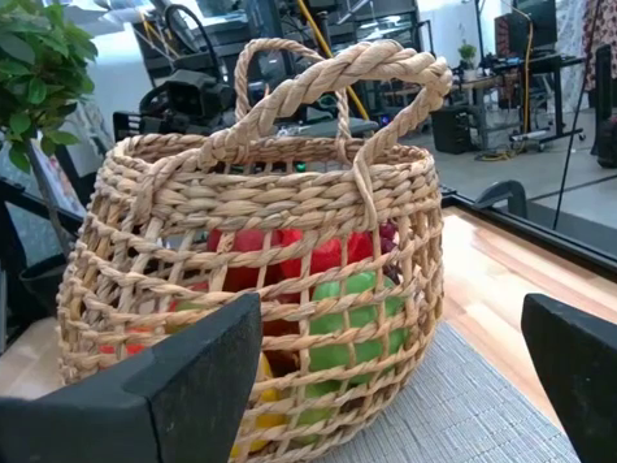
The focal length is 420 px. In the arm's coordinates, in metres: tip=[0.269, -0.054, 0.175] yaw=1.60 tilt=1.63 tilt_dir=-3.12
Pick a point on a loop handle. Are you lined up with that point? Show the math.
Loop handle: pixel (389, 59)
Going straight down, the gripper lands: below the picture
Offset right in the picture ≈ 0.012 m
Offset up in the picture ≈ 0.059 m
Picture right, in the arm's axes = (cos(yaw), sin(yaw)) = (cos(1.60), sin(1.60)) = (-0.029, 1.000)
Picture up, in the arm's axes = (-sin(yaw), cos(yaw)) = (-1.000, -0.029)
Move = offset right × picture right + offset up × picture up = 0.012 × (-0.029, 1.000) + 0.059 × (-1.000, -0.029) = (-0.059, 0.010) m
New position = tip + move = (0.269, -0.054) + (-0.059, 0.010) = (0.210, -0.044) m
Length of the move = √((-0.059)² + 0.010²) = 0.060 m
Lined up (within 0.02 m)? 0.060 ≥ 0.02, so no
